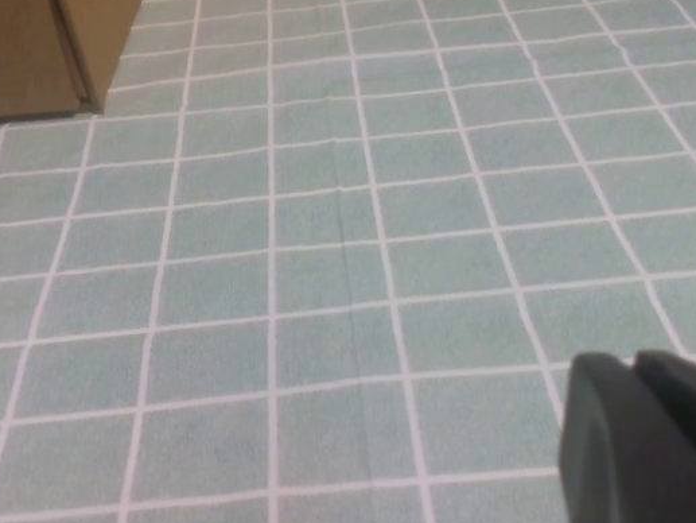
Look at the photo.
please estimate depth for the point at (377, 430)
Don't use digits.
=> twenty-seven centimetres
Does the point at (613, 220) appear closer to the camera than the point at (26, 22) in this picture? Yes or no?
=> yes
How far away does the point at (348, 111) sit from the point where this was shot? Don't use digits.
=> forty-three centimetres
how far the point at (377, 430) from the point at (632, 295)
Don't use digits.
=> eleven centimetres
Quick one: depth of the point at (420, 247)? Don't use digits.
=> thirty-four centimetres
